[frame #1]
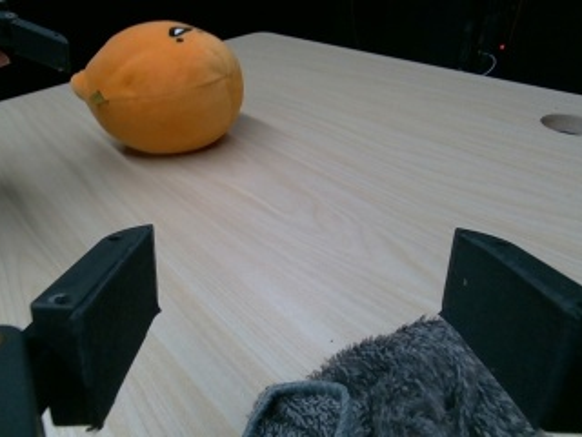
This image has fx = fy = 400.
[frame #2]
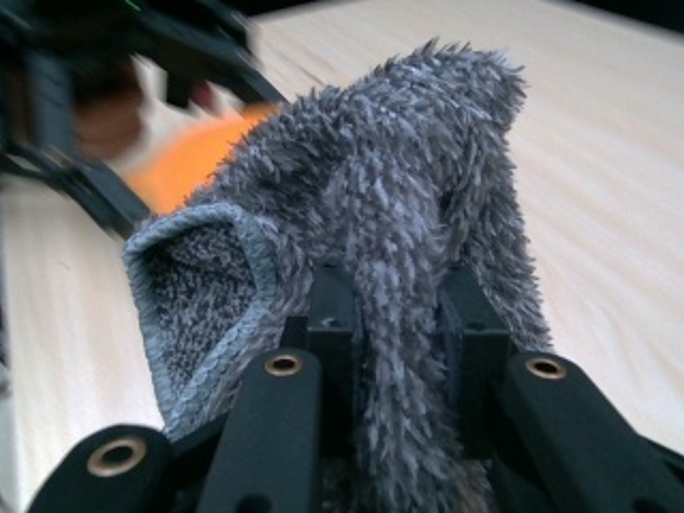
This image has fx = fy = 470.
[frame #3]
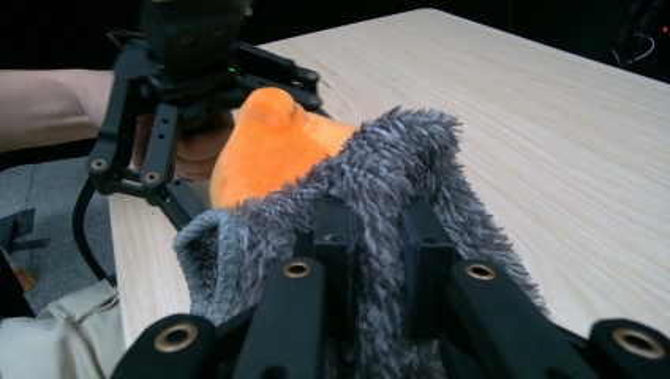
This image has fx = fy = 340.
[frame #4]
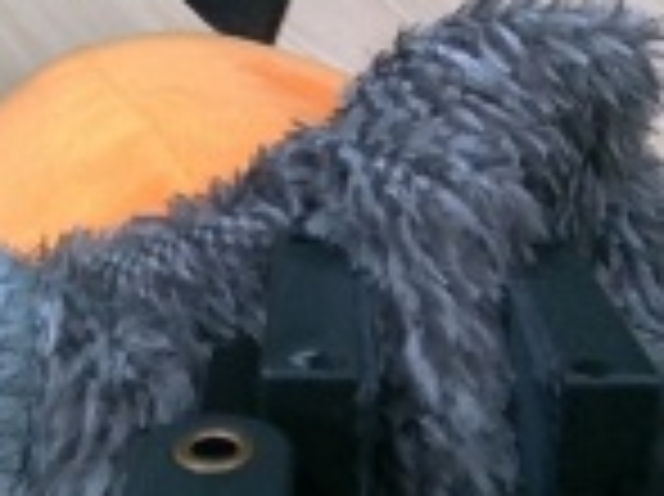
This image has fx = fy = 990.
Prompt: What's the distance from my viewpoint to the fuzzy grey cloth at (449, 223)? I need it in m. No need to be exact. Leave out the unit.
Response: 0.09

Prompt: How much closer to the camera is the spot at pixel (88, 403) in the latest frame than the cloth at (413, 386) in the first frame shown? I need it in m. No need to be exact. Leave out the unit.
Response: 0.05

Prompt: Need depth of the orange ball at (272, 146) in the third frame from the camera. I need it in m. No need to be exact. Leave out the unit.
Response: 0.13

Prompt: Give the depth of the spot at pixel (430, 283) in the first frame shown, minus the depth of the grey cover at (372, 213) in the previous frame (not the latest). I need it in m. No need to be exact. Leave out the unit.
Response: 0.15

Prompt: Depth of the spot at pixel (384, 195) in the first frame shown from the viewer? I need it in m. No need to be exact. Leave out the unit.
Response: 0.31

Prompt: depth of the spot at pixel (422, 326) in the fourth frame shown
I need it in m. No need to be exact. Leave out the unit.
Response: 0.08

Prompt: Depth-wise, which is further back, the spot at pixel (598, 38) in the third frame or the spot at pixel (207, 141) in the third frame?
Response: spot at pixel (598, 38) in the third frame

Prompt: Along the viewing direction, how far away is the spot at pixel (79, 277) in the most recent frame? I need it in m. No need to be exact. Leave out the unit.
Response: 0.10

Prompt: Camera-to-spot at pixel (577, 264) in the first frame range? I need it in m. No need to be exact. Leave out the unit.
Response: 0.24

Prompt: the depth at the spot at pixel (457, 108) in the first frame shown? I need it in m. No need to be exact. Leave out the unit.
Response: 0.43

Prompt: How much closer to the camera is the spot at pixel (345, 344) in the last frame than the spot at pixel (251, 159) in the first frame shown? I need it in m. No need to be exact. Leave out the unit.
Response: 0.28

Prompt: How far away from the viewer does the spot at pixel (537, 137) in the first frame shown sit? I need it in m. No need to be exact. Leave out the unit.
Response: 0.37

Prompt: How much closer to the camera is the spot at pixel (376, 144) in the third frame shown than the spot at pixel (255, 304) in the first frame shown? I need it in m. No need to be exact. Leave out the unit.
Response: 0.13

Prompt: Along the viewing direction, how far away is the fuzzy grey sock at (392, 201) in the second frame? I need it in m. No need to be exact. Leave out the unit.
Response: 0.09

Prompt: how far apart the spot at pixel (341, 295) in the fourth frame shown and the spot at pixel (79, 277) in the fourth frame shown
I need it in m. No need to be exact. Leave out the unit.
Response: 0.03

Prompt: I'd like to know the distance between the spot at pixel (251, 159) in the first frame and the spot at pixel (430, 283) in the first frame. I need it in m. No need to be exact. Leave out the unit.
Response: 0.19

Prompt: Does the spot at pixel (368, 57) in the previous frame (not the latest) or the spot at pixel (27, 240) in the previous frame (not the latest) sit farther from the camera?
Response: spot at pixel (27, 240) in the previous frame (not the latest)

